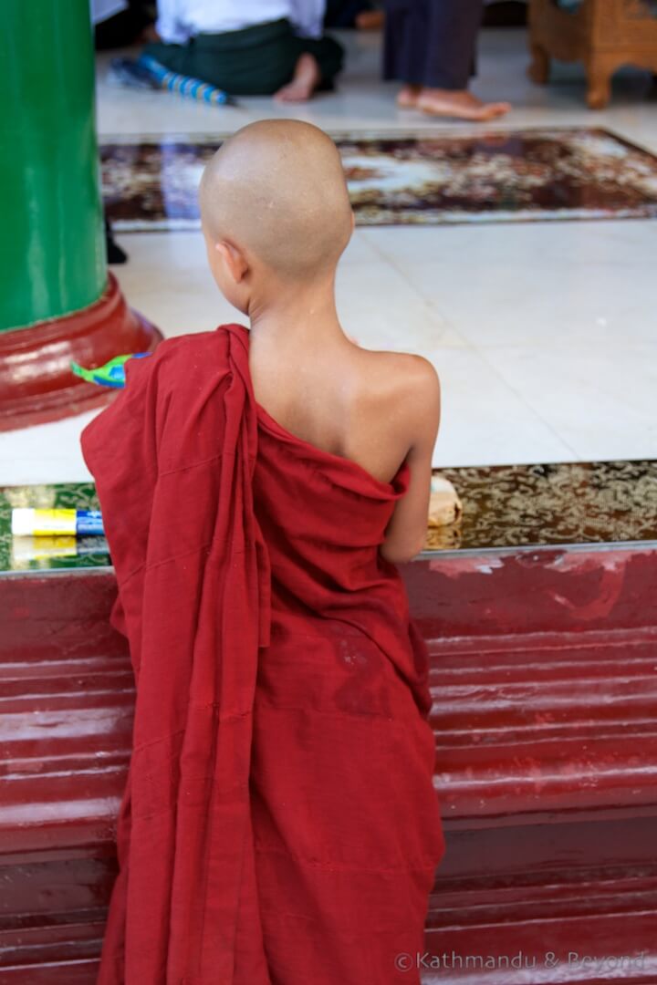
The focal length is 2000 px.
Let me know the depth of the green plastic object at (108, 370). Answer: About 261.0 cm.
